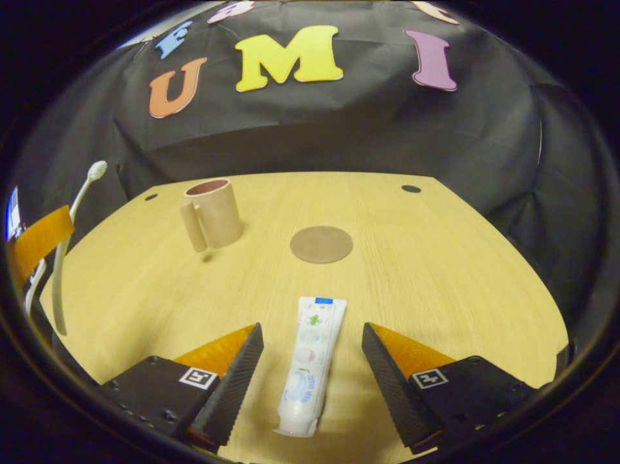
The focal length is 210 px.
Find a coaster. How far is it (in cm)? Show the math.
Location: (320, 244)
Edges: (290, 244), (353, 244)
Size in the image = 353 - 290 = 63 px
Real size ≈ 8.5 cm
Distance = focal length · real size / size in the image = 210 · 8.5 / 63 = 28.3 cm
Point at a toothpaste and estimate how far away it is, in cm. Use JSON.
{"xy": [312, 361], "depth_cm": 13.6}
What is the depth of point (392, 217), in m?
0.339
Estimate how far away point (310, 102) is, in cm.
48.8
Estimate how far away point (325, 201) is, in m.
0.402
